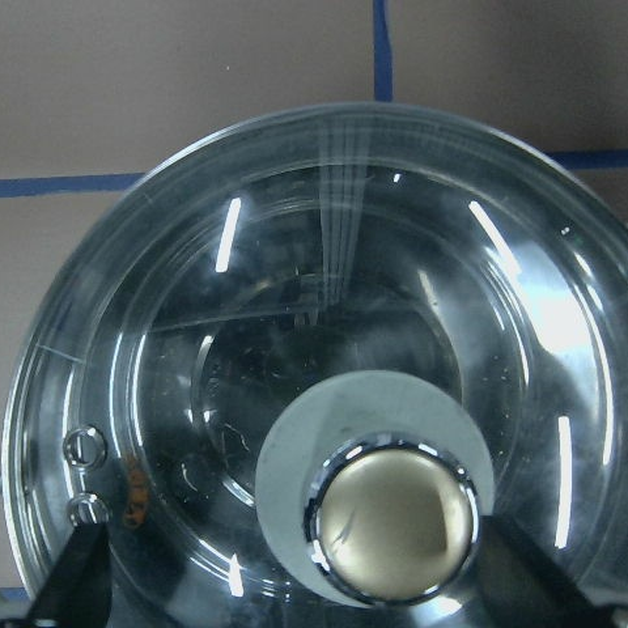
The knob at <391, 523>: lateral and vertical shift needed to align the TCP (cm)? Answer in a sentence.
Shift it 2.3 centimetres to the right and 0.9 centimetres up.

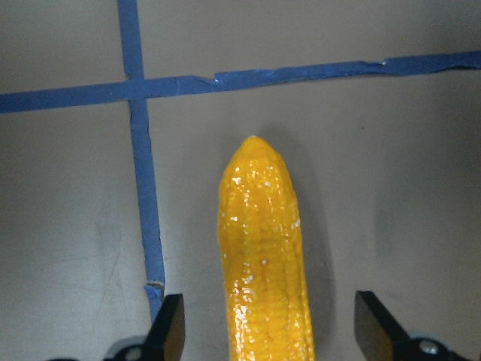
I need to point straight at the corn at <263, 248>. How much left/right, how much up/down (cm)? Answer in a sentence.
Move 0.3 centimetres to the left and 2.9 centimetres up.

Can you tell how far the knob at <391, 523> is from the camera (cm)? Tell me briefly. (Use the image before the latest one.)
Depth: 14.5 centimetres.

